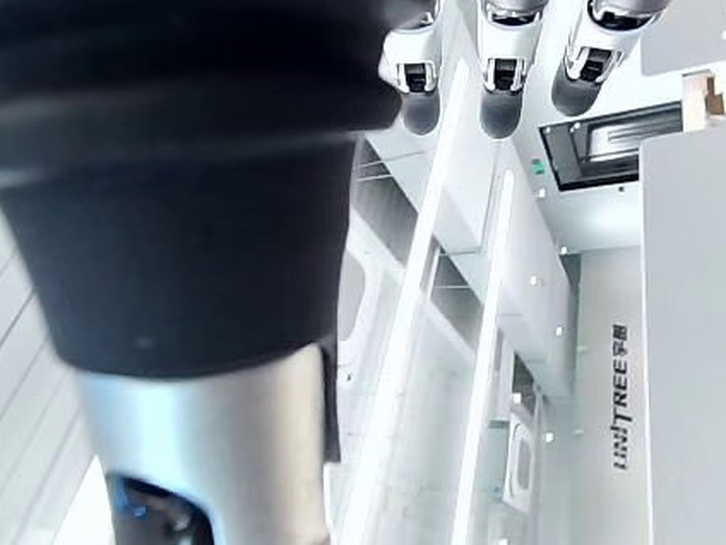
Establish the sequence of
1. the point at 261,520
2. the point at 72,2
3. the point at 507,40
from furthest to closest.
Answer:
the point at 507,40 → the point at 261,520 → the point at 72,2

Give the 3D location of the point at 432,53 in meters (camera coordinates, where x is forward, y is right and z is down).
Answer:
(0.148, 0.020, -0.064)

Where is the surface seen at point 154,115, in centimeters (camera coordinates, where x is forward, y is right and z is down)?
(5.1, -2.0, -1.5)

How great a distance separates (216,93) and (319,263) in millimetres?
24

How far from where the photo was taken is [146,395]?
6.7cm

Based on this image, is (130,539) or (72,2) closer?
(72,2)

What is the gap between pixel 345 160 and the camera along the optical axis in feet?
0.229

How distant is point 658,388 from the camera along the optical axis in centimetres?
112.1

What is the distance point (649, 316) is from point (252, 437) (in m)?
1.362

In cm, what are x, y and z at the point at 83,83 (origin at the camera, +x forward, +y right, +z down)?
(4.9, -2.5, -1.7)

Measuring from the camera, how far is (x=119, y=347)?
2.60 inches

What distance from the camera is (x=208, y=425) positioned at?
2.60 inches

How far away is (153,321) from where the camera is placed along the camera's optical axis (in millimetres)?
65

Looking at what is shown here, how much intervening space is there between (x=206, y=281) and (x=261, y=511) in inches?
1.15

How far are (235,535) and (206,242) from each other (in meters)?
0.037

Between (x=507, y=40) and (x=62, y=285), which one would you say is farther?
(x=507, y=40)

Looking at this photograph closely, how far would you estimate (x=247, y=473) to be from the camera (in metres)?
0.066

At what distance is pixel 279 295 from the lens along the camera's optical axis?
0.219 feet

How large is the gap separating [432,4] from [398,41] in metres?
0.068

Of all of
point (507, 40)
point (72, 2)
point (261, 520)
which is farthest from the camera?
point (507, 40)

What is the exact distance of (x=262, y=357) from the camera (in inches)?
2.57

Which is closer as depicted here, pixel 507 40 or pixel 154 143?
pixel 154 143
